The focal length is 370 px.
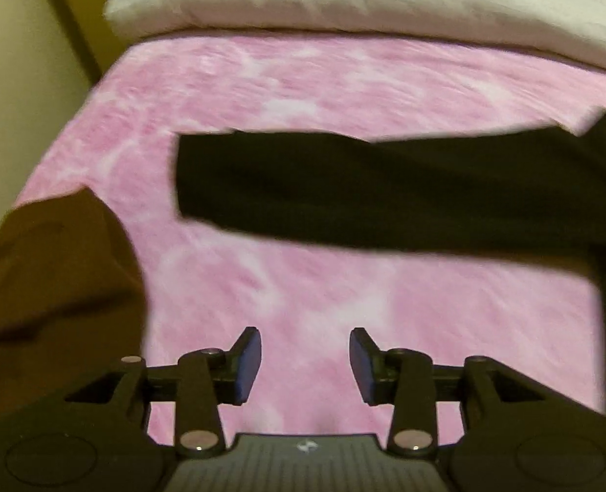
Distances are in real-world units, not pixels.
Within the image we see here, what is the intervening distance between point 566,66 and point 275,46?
0.472 m

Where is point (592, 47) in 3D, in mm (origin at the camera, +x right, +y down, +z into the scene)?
(467, -325, 384)

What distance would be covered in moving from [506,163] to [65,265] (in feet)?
1.409

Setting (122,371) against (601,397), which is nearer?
(122,371)

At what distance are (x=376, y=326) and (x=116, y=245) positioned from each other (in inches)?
9.20

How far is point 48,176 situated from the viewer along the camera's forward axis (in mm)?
405

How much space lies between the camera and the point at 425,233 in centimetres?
29.0

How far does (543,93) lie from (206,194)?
45.1cm

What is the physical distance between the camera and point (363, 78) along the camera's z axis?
437 millimetres

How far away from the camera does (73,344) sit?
9.60 inches

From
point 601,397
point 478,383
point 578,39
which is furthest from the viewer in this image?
point 578,39

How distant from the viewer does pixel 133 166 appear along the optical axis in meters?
0.390

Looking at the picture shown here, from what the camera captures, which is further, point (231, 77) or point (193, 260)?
point (231, 77)

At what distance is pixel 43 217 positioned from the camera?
34.0 cm

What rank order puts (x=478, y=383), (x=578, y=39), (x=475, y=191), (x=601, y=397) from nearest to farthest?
(x=478, y=383), (x=601, y=397), (x=475, y=191), (x=578, y=39)

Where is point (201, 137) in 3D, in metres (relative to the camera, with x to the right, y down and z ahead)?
(-0.095, -0.102, 0.324)

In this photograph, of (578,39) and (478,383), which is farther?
(578,39)

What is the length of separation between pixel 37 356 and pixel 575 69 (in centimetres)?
78.2

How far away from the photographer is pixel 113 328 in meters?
0.258

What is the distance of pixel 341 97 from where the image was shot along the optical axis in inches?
16.48

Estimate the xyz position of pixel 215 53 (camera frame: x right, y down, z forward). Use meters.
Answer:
(-0.139, -0.305, 0.511)

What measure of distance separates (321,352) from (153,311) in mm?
146

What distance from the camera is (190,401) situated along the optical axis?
0.073 m
